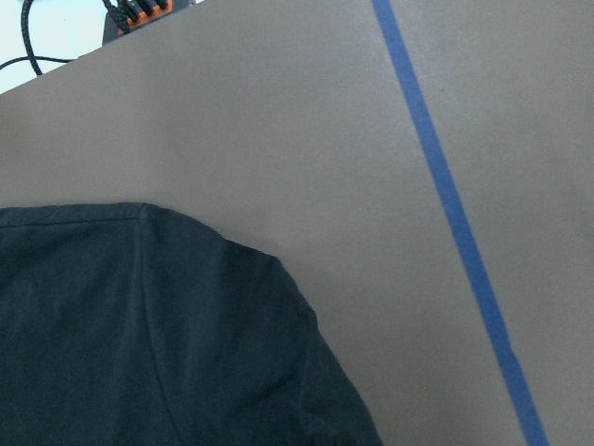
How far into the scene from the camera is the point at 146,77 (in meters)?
0.311

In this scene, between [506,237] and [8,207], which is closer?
[506,237]

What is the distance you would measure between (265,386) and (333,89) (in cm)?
18.4

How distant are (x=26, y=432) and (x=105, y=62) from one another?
262mm

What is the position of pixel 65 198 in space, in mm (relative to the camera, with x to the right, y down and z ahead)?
(-166, -18, 314)

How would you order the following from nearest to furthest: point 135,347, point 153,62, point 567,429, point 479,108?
1. point 567,429
2. point 479,108
3. point 135,347
4. point 153,62

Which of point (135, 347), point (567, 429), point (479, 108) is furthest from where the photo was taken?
point (135, 347)

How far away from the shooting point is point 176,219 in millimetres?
285

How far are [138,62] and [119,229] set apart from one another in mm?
121

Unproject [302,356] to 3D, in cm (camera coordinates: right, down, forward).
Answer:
(0.3, 7.7, 25.3)

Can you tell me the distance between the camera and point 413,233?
0.823 feet

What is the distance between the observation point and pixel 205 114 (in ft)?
0.969

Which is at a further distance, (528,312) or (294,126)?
(294,126)

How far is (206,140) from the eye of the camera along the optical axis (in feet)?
0.959

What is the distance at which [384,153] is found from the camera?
26.2 centimetres

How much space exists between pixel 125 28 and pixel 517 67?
335 millimetres

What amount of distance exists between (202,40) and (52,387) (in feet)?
0.838

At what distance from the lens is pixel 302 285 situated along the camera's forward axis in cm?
26.3

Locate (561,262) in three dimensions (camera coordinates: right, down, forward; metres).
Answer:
(0.138, 0.021, 0.230)

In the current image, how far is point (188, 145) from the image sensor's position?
0.295 m

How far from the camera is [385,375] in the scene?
0.243 meters

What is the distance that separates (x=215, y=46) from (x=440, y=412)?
0.267 metres

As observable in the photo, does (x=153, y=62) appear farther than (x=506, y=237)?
Yes
